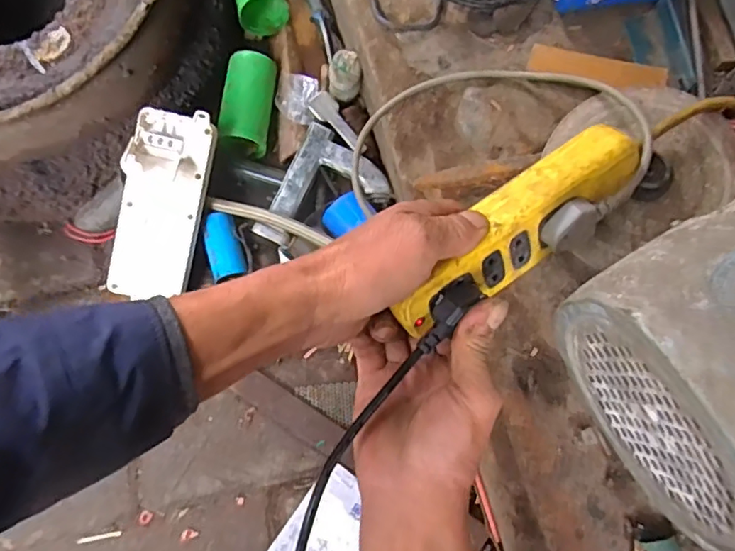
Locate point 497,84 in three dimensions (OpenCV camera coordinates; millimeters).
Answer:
(112, -164, 467)

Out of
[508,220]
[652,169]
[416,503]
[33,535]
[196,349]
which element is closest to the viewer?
[196,349]

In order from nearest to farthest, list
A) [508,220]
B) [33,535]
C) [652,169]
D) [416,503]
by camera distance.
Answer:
[416,503], [508,220], [652,169], [33,535]

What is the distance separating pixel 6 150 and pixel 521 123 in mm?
483

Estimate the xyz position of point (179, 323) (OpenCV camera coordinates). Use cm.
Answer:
(-8.6, 2.1, 26.0)

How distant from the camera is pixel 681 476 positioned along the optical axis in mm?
305

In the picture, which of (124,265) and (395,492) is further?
(124,265)

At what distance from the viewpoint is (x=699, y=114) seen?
395 millimetres

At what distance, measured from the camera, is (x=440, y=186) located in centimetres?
45.2

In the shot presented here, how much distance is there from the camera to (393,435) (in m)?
0.33

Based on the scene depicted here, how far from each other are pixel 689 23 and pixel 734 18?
2.07 inches

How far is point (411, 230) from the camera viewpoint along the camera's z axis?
0.946 ft

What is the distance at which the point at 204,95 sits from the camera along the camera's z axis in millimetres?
623

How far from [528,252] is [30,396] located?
28.0 centimetres

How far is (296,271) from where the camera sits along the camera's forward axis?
11.30 inches

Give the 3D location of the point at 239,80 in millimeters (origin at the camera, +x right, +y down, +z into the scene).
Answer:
(-143, -219, 626)

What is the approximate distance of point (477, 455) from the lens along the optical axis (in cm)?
30.8

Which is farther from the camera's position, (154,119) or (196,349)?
(154,119)

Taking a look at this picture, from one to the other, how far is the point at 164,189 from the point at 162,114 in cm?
8.0

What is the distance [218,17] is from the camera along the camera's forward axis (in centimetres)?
62.8

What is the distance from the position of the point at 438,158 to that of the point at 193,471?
0.39m

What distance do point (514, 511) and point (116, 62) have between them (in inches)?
20.96
